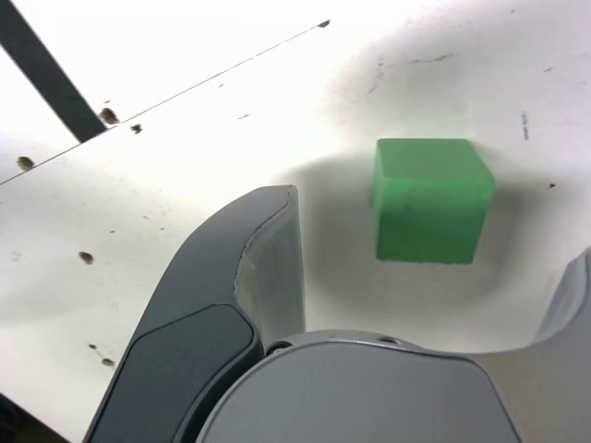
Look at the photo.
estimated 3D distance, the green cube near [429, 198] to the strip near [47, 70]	7.1 in
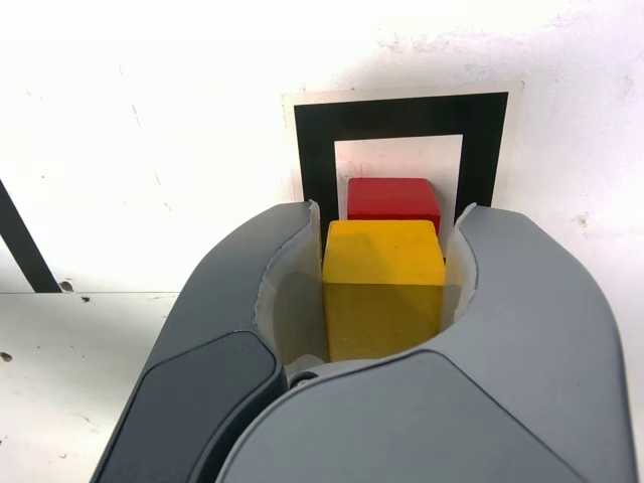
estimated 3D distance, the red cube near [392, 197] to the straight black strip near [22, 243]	8.9 in
